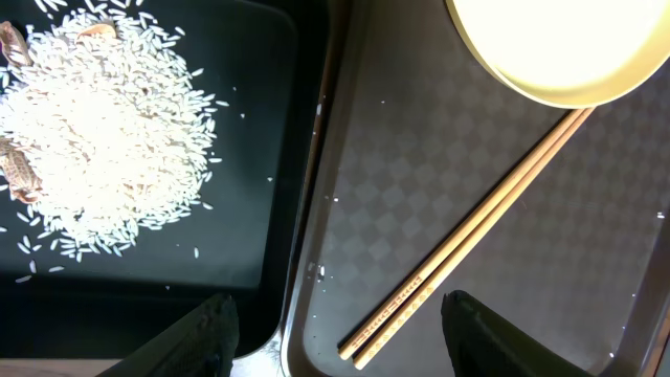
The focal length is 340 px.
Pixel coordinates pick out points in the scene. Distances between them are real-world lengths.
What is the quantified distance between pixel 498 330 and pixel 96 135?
0.617 ft

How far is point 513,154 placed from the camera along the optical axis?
0.741 ft

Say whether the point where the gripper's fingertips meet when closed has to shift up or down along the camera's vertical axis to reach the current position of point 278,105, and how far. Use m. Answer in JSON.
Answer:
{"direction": "up", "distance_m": 0.080}

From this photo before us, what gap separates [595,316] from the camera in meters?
0.271

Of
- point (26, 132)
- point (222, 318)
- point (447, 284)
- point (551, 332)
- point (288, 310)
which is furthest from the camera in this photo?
point (551, 332)

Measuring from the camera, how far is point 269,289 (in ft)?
0.632

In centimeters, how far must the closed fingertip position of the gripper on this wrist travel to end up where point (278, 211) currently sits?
10.5

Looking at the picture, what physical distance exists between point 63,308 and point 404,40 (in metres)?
0.232

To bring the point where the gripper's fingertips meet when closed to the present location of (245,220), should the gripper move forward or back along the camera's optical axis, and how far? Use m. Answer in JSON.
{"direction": "forward", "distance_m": 0.098}

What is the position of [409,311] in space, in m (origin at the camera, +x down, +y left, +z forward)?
(0.082, -0.049, 0.228)

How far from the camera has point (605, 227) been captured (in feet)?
0.840

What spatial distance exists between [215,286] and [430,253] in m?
0.137

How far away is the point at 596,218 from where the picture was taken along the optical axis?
9.94 inches

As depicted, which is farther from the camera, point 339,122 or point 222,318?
point 339,122

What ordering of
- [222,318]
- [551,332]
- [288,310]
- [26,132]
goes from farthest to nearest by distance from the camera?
[551,332] > [288,310] > [26,132] > [222,318]

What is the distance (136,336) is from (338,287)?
0.365 feet

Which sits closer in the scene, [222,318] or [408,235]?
[222,318]

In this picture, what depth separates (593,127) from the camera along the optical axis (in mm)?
236

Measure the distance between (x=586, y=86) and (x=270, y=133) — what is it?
20.6 centimetres

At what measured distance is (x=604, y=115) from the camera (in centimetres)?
23.7

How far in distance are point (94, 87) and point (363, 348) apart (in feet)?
0.706

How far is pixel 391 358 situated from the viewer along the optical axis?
0.233 m

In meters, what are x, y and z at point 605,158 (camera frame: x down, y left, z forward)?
(-0.022, -0.195, 0.244)

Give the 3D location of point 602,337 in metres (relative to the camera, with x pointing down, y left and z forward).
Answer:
(0.122, -0.218, 0.277)

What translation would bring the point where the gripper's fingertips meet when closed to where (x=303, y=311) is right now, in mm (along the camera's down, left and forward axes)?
(42, 20, 116)

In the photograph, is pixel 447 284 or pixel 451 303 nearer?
pixel 451 303

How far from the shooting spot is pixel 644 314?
27.6 cm
